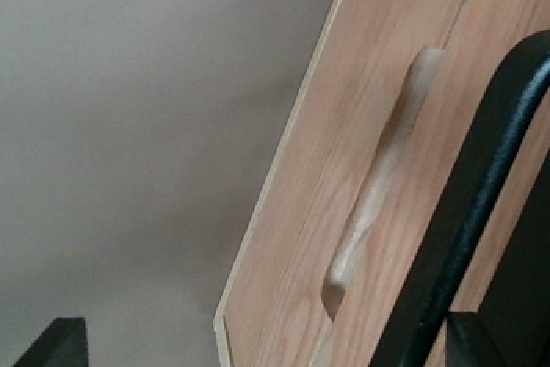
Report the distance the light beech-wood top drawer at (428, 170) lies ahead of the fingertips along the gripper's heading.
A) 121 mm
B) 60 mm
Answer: B
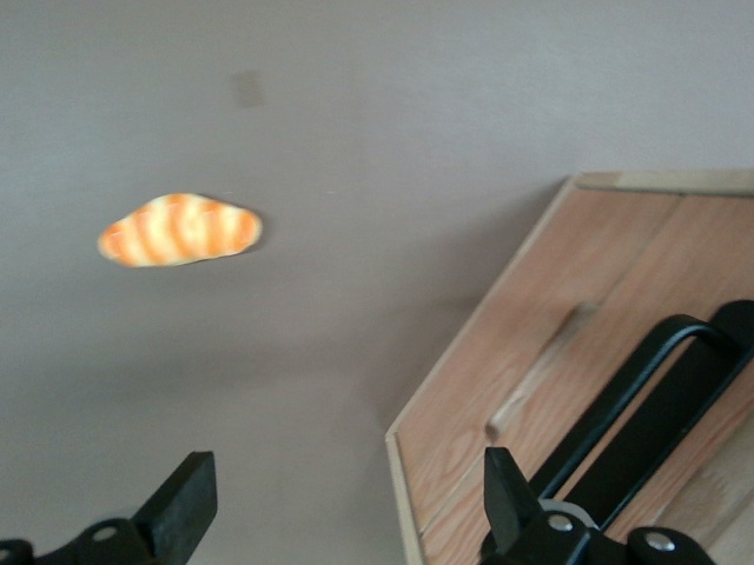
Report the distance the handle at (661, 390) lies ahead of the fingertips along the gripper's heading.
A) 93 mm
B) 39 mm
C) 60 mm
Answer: C
